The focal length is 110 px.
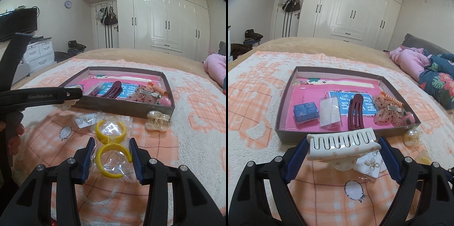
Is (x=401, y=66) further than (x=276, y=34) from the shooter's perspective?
No

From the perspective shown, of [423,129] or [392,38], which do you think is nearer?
[423,129]

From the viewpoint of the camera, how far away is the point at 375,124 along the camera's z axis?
225 millimetres

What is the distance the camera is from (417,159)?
0.559ft

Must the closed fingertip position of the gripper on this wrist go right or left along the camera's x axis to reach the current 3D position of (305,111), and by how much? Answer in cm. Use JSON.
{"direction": "left", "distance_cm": 6.2}

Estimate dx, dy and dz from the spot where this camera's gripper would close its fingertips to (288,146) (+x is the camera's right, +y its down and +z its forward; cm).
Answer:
(-8.5, 2.1, 1.9)

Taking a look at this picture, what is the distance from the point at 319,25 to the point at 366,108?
2551 millimetres

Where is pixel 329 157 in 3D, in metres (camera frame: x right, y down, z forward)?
(-0.011, 0.041, 0.093)

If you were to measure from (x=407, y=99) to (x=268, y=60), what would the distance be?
2.017ft

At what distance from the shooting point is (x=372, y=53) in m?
1.06

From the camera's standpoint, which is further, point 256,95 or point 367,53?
point 367,53

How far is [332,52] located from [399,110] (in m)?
0.59

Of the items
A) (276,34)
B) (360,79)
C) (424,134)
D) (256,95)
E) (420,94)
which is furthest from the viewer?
(276,34)

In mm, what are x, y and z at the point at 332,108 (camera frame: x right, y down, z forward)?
(-17, -9, 208)

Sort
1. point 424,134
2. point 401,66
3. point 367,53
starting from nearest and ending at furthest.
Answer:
point 424,134, point 401,66, point 367,53

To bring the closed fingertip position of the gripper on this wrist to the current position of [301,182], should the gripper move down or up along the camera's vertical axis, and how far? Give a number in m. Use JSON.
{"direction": "down", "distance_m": 0.060}

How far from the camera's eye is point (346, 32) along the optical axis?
2.01 metres

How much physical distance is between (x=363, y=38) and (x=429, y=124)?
265.9 centimetres

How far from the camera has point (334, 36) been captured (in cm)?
204.9

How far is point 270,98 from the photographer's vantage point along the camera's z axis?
0.21 meters

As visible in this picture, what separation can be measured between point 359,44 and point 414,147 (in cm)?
274.3

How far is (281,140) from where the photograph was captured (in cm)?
14.4

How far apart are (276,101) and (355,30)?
2674 millimetres

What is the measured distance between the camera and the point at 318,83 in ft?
0.97

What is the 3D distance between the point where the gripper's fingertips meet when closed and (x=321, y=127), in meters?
0.07

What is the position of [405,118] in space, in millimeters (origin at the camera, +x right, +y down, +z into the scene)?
(155, 15, 224)

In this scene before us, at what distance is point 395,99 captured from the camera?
0.28m
